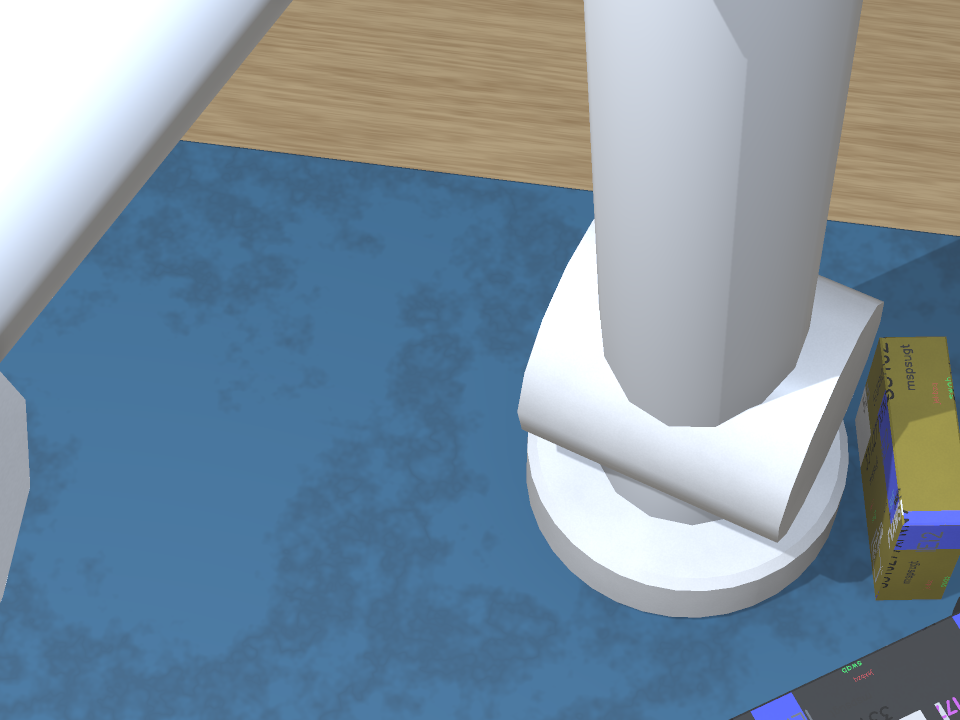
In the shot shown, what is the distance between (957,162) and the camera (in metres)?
2.18

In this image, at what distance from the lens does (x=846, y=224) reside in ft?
3.60

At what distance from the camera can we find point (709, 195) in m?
0.71

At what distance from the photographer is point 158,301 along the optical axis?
42.39 inches

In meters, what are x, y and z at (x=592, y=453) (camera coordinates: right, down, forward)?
(0.045, 0.037, 0.940)

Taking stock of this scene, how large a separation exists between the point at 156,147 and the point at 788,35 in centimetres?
28.6

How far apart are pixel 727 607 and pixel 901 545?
0.08m

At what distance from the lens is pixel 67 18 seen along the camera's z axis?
354mm

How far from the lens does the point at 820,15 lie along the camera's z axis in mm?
630

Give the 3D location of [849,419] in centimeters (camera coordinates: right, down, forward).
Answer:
(16.5, 2.7, 104.7)

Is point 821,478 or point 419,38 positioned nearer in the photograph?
point 821,478

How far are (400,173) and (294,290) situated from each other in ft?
0.27

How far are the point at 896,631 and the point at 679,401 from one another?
0.609 feet

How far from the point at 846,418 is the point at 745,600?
0.355ft

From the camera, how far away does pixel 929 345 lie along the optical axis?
3.216 ft

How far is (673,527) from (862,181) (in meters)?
1.24

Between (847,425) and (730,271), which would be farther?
(847,425)

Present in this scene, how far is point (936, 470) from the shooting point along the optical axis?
0.95 m

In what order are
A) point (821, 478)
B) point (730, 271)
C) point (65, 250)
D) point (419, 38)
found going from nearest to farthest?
point (65, 250)
point (730, 271)
point (821, 478)
point (419, 38)

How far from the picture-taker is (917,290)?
1081mm

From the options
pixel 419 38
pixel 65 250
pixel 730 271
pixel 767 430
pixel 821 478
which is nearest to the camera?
pixel 65 250

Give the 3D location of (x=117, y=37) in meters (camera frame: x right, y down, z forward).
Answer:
(-0.055, -0.049, 0.359)
